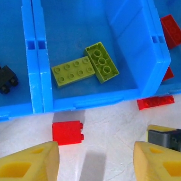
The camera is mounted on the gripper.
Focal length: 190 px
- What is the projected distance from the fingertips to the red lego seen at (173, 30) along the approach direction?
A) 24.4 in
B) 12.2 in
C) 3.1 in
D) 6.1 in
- B)
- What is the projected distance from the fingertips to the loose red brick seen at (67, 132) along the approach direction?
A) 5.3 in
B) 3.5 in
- A)
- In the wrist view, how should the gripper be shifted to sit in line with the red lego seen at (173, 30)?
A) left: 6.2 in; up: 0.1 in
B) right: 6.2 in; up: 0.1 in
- B)
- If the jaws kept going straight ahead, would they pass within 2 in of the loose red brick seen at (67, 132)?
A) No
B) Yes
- A)
